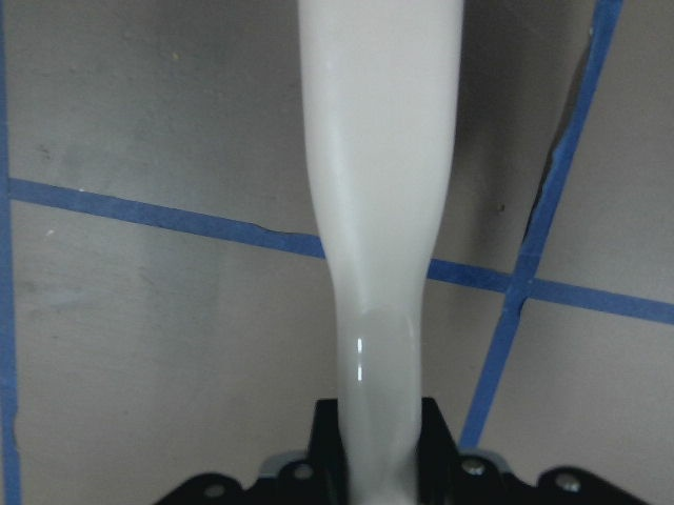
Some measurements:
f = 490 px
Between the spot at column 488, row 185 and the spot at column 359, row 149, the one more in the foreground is the spot at column 359, row 149.
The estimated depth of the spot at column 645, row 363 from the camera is 231 mm.
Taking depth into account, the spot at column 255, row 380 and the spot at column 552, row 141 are 176 mm apart.
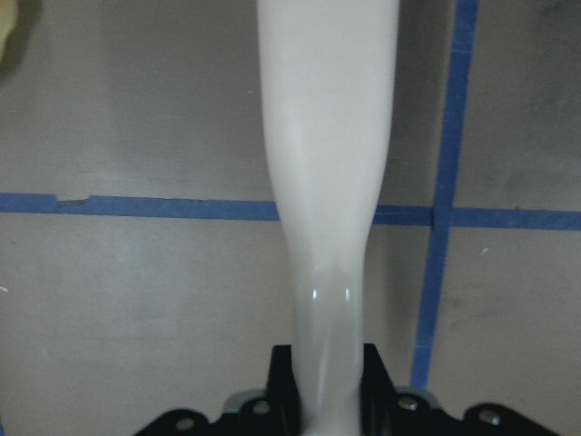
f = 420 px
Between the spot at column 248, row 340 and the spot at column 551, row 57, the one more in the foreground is the spot at column 551, row 57.
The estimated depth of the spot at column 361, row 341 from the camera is 131 mm.
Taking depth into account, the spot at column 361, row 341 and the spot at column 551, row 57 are 156 mm apart.
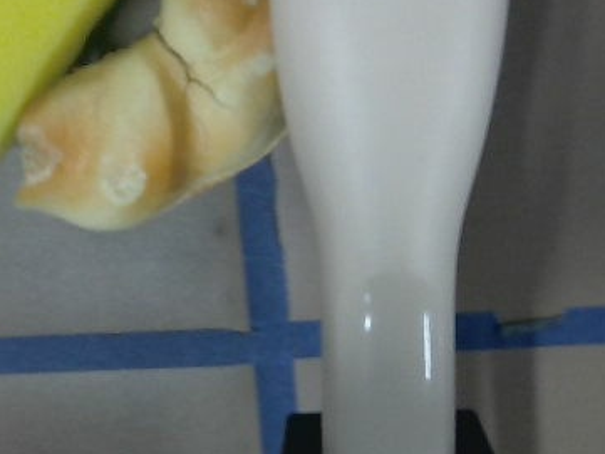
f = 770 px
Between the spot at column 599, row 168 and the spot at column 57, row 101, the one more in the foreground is the spot at column 57, row 101.
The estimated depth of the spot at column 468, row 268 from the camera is 181 mm.
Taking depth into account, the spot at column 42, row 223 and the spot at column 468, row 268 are 99 mm apart.
